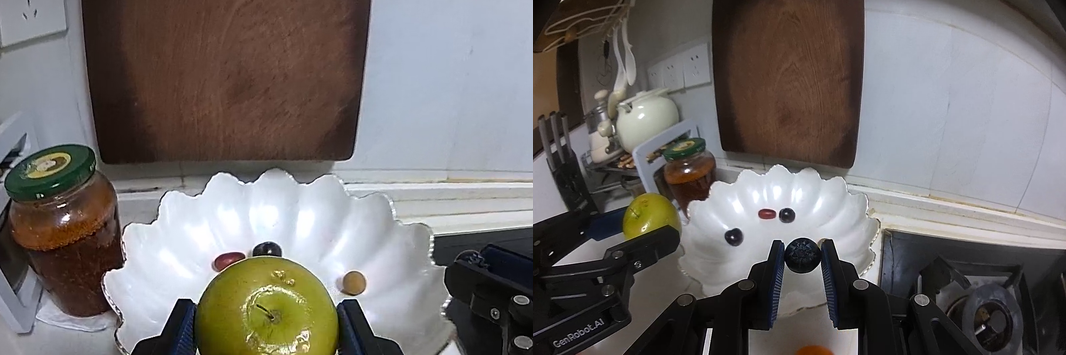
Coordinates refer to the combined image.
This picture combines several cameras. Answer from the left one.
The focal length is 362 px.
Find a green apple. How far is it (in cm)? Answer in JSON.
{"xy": [268, 327], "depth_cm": 9.9}
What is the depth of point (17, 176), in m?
0.24
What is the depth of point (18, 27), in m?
0.27
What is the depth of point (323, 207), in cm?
39.5
